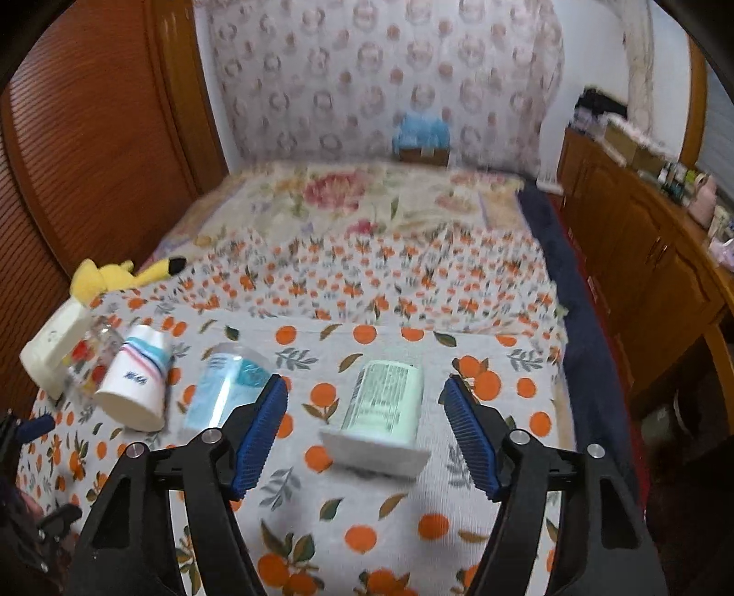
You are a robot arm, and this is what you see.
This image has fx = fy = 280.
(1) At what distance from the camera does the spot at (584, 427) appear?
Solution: Around 15.4in
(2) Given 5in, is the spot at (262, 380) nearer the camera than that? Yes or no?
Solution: No
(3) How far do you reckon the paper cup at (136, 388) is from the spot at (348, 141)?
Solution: Around 77.6in
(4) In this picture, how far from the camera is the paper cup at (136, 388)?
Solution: Around 6.5in
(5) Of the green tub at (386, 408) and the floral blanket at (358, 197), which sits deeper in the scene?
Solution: The floral blanket
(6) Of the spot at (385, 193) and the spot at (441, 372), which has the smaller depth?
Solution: The spot at (441, 372)
